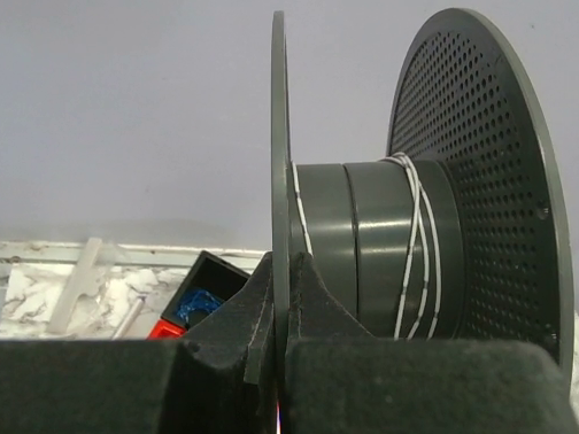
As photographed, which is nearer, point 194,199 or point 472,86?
point 472,86

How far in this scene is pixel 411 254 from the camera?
0.523 feet

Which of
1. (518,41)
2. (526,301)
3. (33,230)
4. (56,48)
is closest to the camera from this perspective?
(526,301)

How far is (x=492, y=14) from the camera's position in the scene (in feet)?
1.629

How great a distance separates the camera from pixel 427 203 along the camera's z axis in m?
0.165

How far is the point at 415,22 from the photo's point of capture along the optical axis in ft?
1.597

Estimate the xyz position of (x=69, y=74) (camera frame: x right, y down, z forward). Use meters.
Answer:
(-0.225, -0.147, 0.464)

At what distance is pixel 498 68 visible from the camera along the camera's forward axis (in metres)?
0.138

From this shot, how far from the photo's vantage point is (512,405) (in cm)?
3.0

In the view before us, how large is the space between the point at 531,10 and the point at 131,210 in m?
0.577

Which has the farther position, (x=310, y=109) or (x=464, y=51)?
(x=310, y=109)

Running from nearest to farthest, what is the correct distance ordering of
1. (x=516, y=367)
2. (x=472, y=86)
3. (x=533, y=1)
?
(x=516, y=367) → (x=472, y=86) → (x=533, y=1)

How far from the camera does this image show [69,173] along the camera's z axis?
0.573m

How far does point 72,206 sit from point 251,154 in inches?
9.93

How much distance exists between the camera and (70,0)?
407mm

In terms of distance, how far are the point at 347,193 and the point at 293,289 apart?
0.226ft

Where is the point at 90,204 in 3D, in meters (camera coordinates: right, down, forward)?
(-0.272, -0.017, 0.625)

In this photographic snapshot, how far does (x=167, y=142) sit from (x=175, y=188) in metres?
0.087

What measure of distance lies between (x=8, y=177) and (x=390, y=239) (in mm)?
553

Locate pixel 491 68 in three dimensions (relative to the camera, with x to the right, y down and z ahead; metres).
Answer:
(0.066, -0.048, 0.142)

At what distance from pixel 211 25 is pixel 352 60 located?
162 mm

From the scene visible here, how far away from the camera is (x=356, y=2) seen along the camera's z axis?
1.499 feet
